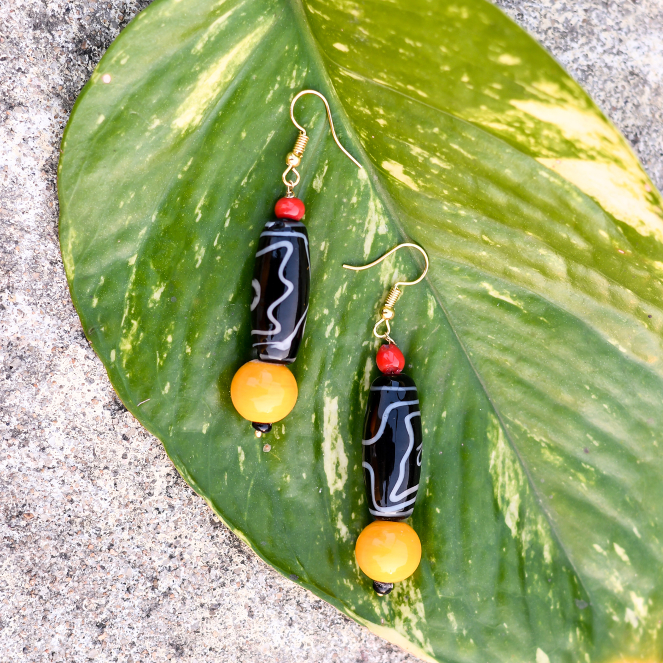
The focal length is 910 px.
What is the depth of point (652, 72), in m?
0.223
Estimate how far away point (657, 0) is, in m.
0.224
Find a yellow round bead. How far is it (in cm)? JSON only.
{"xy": [263, 391], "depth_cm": 18.8}
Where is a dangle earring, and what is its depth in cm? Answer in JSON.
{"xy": [391, 457], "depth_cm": 19.0}
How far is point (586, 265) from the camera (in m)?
0.194
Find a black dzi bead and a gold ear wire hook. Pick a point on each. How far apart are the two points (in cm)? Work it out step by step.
Black dzi bead: at (280, 290), depth ≈ 18.7 cm
Gold ear wire hook: at (303, 141), depth ≈ 19.0 cm
Difference in the image plane ≈ 3.2 cm
Depth difference = 19.0 - 18.7 = 0.3 cm
Straight-line distance = sqrt(difference in the image plane^2 + depth difference^2) = sqrt(3.2^2 + 0.3^2) = 3.2 cm
